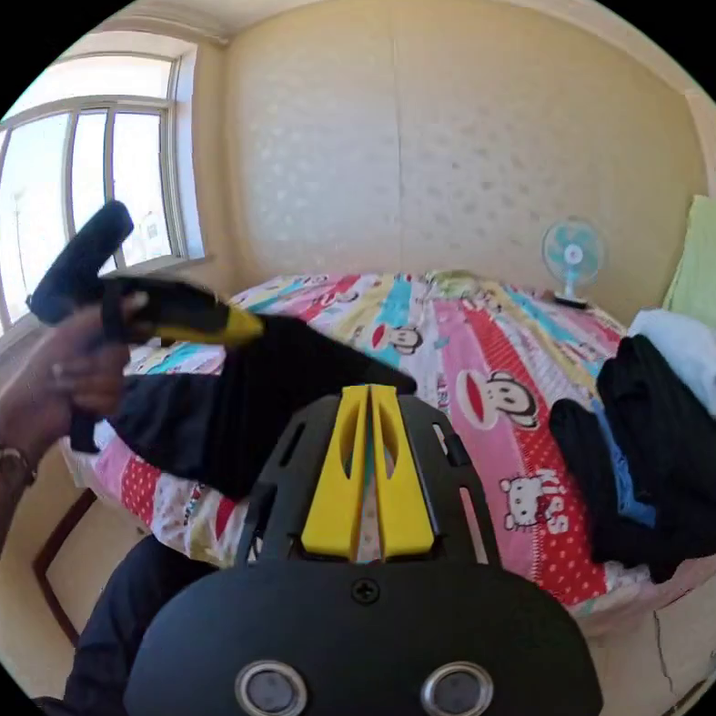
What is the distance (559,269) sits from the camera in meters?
1.164

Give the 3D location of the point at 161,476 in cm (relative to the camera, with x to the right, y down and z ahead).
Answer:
(-30.4, 16.9, 29.4)

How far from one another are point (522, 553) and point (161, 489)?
0.481m

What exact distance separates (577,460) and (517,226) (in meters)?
1.502

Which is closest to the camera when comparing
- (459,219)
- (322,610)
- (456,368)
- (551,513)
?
(322,610)

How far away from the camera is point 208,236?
157.6 cm

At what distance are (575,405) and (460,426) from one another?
199mm

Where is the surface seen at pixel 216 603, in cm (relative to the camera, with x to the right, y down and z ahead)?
(-3.1, 5.0, 3.2)

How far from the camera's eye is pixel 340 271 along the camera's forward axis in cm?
169.6

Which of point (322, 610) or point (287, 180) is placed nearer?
point (322, 610)

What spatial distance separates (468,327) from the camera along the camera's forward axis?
0.793m

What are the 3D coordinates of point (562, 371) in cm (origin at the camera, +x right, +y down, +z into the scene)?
(52.0, 1.8, 52.7)

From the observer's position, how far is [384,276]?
1.539 meters

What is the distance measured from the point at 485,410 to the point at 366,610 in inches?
17.78

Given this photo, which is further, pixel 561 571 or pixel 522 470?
pixel 522 470

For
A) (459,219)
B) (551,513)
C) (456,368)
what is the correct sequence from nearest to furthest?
(551,513), (456,368), (459,219)

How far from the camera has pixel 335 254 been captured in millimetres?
1654

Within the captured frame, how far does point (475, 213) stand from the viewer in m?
1.299

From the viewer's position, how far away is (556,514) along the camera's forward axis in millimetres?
217

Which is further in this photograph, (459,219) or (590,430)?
(459,219)

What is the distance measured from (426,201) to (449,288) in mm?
607

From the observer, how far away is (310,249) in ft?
5.515

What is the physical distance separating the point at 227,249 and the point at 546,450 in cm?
215.5
